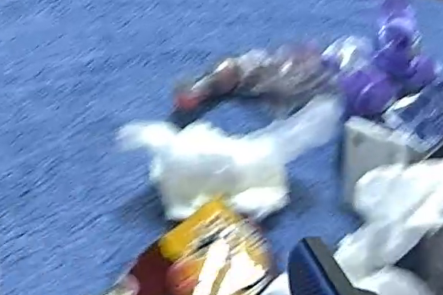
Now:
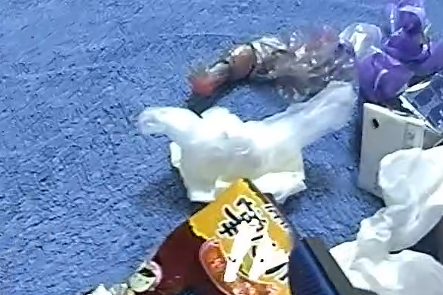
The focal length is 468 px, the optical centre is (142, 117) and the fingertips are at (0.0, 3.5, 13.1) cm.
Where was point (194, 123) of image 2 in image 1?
[177, 138]
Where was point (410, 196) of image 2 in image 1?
[391, 214]
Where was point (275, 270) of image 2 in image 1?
[250, 287]
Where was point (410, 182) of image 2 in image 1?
[391, 200]
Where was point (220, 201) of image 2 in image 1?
[196, 218]
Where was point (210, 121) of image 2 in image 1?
[193, 136]
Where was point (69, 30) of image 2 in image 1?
[57, 42]
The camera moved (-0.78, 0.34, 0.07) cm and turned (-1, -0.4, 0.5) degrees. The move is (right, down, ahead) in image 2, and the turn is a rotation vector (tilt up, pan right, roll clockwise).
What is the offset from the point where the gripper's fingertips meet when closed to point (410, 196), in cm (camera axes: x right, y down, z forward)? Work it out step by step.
In image 1: (391, 214)
Lens distortion: too large to triangulate
Estimated depth ≈ 15.9 cm
Right of the camera ≈ 10.4 cm
Down from the camera ≈ 3.1 cm
Offset = (right, down, depth) - fingertips = (10.4, 3.1, 15.9) - (0.0, 3.5, 13.1) = (10.4, -0.4, 2.8) cm
Would closing now pinch that exact spot? no
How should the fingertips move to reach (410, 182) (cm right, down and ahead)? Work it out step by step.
In image 1: (391, 200)
Lens distortion: too large to triangulate
Estimated depth ≈ 16.1 cm
Right of the camera ≈ 10.5 cm
Down from the camera ≈ 2.6 cm
Offset = (right, down, depth) - fingertips = (10.5, 2.6, 16.1) - (0.0, 3.5, 13.1) = (10.5, -0.9, 3.0) cm
Would closing now pinch that exact spot? no
